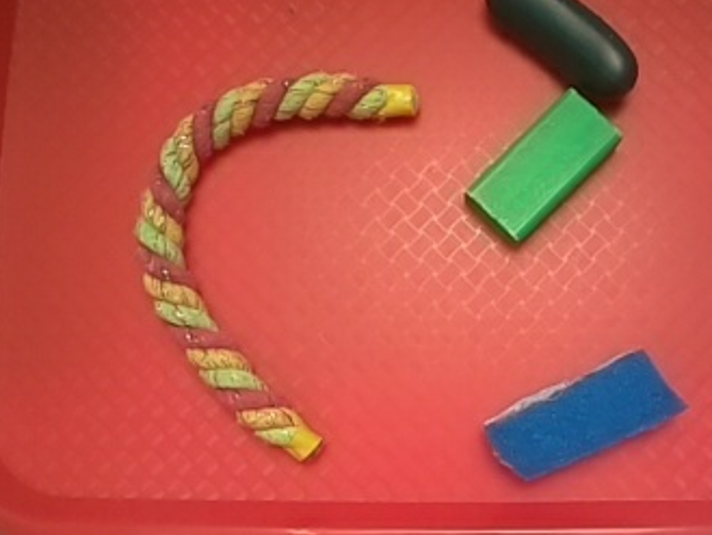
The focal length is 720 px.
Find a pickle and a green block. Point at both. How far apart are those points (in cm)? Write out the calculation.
Pickle: pixel (563, 33), depth ≈ 27.7 cm
Green block: pixel (544, 167), depth ≈ 27.8 cm
Difference in the image plane ≈ 5.3 cm
Depth difference = 27.8 − 27.7 = 0.1 cm
Total distance = √(difference in the image plane² + depth difference²) = √(5.3² + 0.1²) = 5.3 cm
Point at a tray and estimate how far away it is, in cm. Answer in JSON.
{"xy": [431, 510], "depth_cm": 27.5}
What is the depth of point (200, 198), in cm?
29.2
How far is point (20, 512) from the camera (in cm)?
27.4
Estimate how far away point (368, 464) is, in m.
0.281
